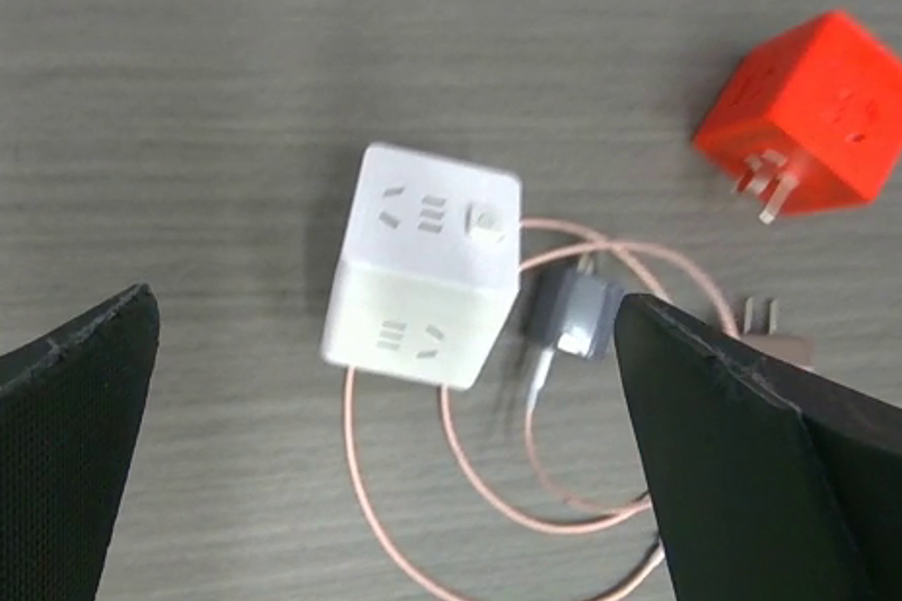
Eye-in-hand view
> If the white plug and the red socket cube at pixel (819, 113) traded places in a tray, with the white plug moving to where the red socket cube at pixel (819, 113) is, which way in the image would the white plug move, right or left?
Right
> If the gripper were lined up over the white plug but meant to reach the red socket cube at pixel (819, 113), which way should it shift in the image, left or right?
Right
